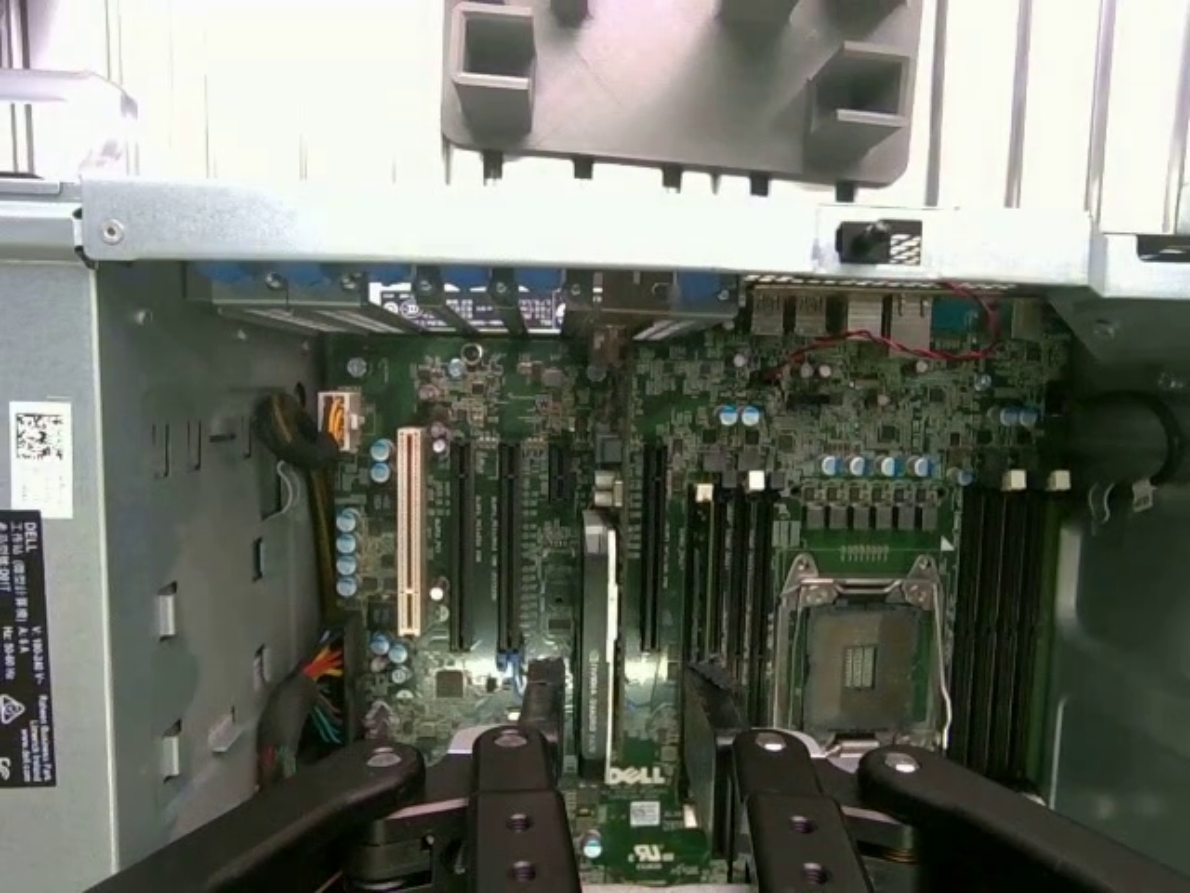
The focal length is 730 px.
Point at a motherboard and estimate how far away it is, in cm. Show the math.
Pixel: (729, 497)
Endpoints: (363, 621), (964, 559)
Size in pixels = √((964 - 363)² + (621 - 559)²) = 604 px
True size ≈ 26.6 cm
Distance = focal length · true size / size in pixels = 730 · 26.6 / 604 = 32.1 cm
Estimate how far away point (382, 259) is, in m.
0.158
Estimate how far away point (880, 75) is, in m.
0.291
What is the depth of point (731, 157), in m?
0.323
